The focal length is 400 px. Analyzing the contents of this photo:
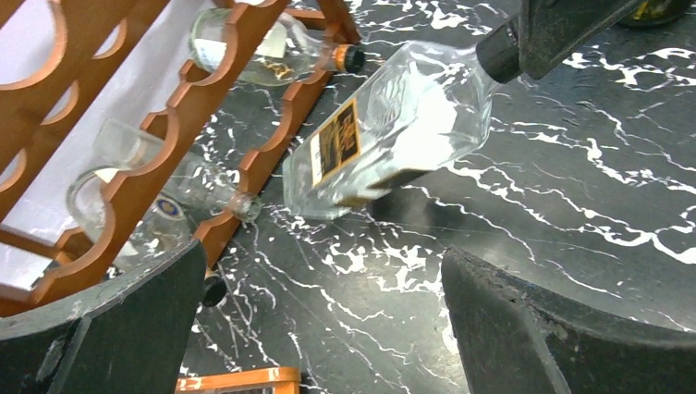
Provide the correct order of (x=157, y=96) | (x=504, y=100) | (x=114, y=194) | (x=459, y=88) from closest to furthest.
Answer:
(x=459, y=88) < (x=114, y=194) < (x=504, y=100) < (x=157, y=96)

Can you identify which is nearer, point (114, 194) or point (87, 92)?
point (114, 194)

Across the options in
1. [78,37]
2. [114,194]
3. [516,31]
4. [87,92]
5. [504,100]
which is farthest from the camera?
[87,92]

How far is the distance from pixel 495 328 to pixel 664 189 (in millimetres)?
301

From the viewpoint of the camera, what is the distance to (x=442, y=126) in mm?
239

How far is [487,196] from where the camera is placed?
0.36m

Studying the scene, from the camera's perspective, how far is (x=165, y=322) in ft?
0.37

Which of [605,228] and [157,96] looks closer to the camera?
[605,228]

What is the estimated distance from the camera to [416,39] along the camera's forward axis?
1.580 feet

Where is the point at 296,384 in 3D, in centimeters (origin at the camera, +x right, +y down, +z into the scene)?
(-4.3, 15.6, 32.7)

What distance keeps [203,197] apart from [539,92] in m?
0.35

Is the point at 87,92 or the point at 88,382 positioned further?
the point at 87,92

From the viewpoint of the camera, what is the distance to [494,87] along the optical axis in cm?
22.8

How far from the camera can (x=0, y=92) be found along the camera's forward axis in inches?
9.16

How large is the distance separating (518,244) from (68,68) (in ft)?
1.19

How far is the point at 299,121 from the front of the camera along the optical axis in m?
0.48

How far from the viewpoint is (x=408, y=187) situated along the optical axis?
398 mm

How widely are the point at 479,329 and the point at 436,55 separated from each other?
0.553ft

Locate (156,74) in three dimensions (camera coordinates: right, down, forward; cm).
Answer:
(-27.7, -17.8, 56.6)

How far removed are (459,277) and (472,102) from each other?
0.14m

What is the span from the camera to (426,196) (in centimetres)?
38.6

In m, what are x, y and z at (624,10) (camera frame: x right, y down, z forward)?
(0.109, -0.074, 0.164)

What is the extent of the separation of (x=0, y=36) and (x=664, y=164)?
670 millimetres
